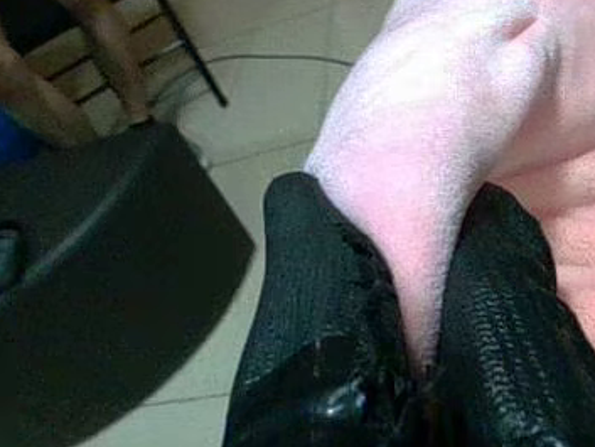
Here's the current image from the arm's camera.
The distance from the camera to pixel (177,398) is 1.109m.
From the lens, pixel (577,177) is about 0.113m away.
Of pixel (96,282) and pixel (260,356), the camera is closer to pixel (260,356).
